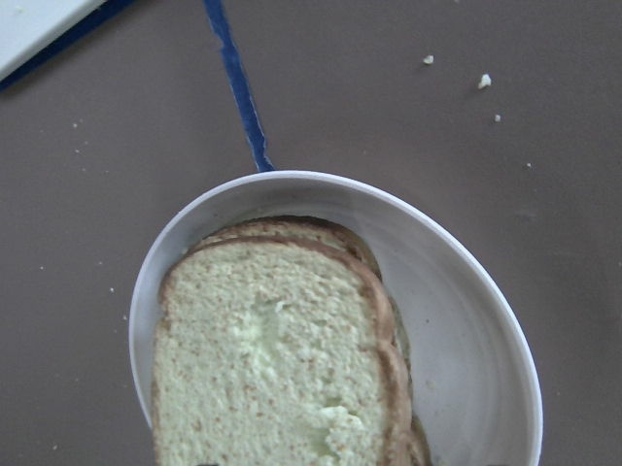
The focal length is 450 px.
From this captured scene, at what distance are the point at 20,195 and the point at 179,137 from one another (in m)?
0.14

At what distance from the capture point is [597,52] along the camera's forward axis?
0.17 m

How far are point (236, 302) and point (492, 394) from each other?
120mm

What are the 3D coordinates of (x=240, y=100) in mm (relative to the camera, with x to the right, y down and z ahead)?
(-36, -65, 224)

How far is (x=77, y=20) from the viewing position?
0.815 feet

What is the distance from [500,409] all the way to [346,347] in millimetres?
84

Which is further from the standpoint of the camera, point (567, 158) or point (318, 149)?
point (318, 149)

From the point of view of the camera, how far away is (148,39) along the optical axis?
0.780ft

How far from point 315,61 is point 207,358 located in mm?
141

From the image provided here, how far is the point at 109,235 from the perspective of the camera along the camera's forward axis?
10.78 inches

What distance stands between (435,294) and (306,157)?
0.09m

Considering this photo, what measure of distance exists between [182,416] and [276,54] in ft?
0.56

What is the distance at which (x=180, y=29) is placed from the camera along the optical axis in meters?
0.23

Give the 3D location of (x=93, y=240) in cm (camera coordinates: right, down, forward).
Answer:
(-13.6, 0.5, 28.0)

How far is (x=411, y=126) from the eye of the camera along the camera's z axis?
19.5cm

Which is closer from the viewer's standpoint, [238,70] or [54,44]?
[238,70]

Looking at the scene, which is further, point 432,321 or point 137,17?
point 137,17

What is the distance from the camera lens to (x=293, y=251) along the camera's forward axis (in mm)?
179

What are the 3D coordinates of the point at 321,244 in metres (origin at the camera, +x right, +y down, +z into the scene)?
(0.004, 0.005, 0.184)

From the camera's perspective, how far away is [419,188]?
0.651 feet

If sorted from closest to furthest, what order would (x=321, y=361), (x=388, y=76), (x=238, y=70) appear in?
(x=321, y=361) < (x=388, y=76) < (x=238, y=70)

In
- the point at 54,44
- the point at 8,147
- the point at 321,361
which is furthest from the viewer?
the point at 8,147

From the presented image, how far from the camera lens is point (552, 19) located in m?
0.17
